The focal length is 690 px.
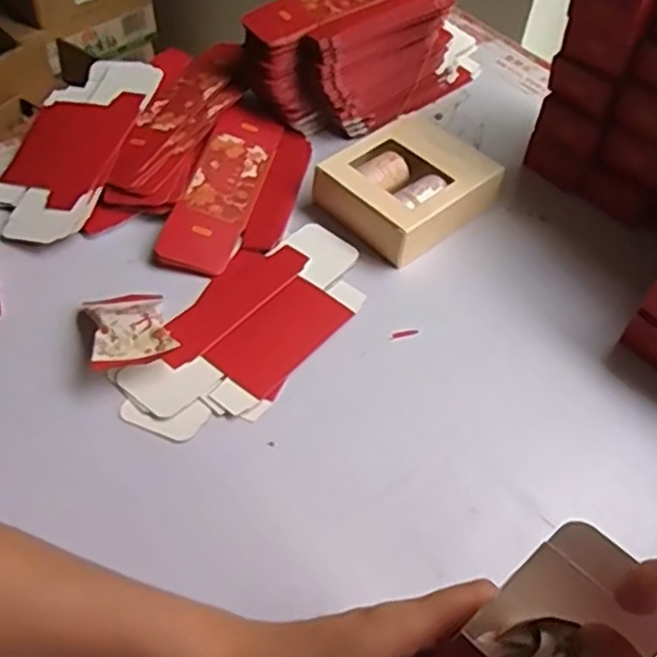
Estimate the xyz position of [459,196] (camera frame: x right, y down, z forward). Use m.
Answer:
(0.092, -0.092, 0.479)

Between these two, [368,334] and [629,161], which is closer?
[368,334]

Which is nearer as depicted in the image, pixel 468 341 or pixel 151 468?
pixel 151 468

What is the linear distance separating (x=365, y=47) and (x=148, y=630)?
0.439m

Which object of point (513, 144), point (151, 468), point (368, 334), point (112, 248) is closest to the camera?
point (151, 468)

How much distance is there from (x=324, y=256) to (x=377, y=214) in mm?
46

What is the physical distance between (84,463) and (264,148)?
0.942 ft

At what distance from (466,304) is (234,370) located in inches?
6.41

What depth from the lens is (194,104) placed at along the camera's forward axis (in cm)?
54.9

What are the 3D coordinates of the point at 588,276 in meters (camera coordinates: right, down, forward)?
(0.184, -0.037, 0.486)

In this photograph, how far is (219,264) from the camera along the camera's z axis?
0.475 m

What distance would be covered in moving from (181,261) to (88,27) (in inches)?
54.60

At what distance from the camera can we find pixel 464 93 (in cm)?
62.0

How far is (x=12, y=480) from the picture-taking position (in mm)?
377

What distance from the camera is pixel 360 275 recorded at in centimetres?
47.3

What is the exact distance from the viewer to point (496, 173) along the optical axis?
19.63 inches

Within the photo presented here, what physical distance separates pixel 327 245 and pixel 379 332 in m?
0.083

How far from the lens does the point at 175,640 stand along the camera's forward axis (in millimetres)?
280

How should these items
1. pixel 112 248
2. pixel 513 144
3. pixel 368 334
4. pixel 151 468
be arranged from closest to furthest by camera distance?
pixel 151 468
pixel 368 334
pixel 112 248
pixel 513 144

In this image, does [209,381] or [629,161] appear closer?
[209,381]

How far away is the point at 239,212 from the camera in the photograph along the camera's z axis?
502 mm

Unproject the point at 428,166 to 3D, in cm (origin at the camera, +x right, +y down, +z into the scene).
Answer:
(7.4, -12.0, 51.1)

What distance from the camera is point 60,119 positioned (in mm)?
550
